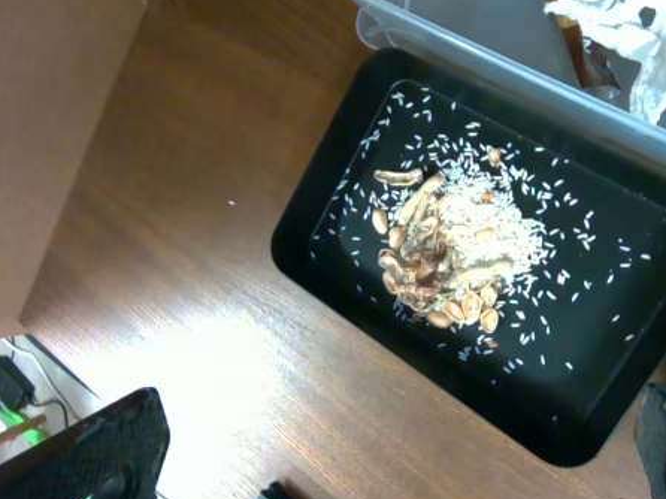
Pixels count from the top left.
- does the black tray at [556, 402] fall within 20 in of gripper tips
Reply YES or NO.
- YES
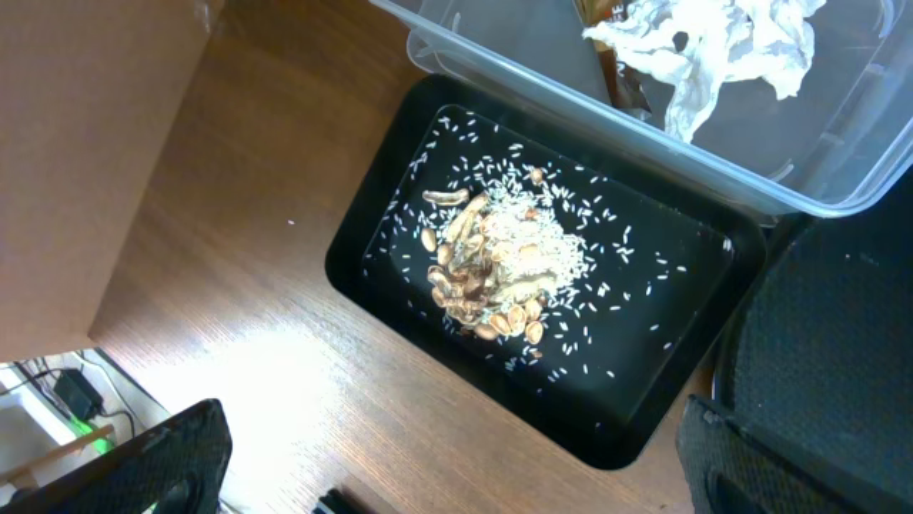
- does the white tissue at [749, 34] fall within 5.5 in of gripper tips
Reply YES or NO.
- NO
